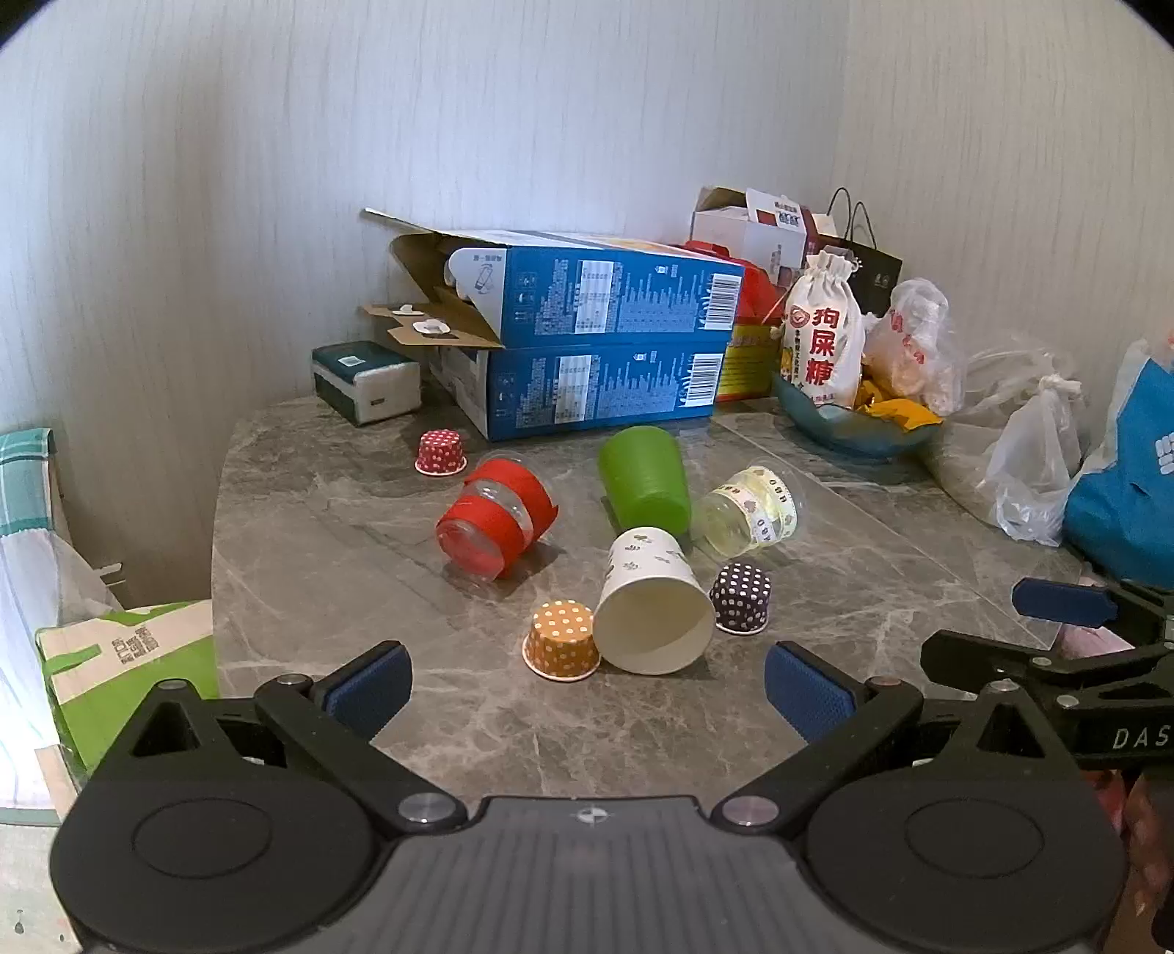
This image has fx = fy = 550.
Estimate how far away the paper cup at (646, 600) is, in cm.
31.3
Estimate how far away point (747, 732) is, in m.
0.286
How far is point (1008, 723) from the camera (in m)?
0.072
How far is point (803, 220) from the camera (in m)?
0.799
